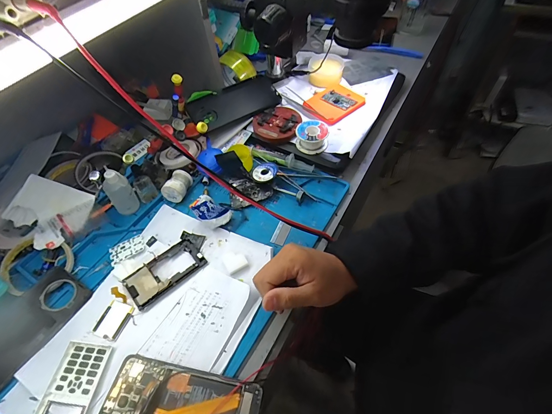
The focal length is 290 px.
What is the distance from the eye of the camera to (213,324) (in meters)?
0.357

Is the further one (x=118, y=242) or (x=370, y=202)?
(x=370, y=202)

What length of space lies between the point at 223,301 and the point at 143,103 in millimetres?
443

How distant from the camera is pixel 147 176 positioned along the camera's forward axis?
0.485 metres

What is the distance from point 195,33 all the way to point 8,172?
401 millimetres

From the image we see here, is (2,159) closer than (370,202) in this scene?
Yes

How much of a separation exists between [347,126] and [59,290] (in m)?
0.512

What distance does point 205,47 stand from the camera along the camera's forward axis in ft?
1.641

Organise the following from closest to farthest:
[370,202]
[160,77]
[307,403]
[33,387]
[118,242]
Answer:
[33,387] < [118,242] < [160,77] < [307,403] < [370,202]

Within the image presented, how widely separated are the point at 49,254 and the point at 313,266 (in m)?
0.374

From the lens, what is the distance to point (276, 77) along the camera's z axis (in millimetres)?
597

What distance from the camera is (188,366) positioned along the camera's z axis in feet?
1.083

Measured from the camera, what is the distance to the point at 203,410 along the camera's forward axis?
29.5 cm

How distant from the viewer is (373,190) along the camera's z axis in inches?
57.93

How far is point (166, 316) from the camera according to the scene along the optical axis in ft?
1.206

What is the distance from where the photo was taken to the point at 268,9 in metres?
0.457

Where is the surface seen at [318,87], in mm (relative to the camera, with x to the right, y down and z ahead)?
(88, -247, 604)

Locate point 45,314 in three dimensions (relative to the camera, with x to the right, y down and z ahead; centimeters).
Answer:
(-29.1, 13.6, 36.9)

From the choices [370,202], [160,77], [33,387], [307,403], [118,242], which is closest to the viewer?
[33,387]

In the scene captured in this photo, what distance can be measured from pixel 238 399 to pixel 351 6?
519 millimetres

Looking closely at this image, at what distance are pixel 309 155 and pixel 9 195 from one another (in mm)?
484

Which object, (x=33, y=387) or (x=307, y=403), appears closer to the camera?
(x=33, y=387)

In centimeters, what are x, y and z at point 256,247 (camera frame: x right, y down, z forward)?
(-2.8, 5.8, 41.5)
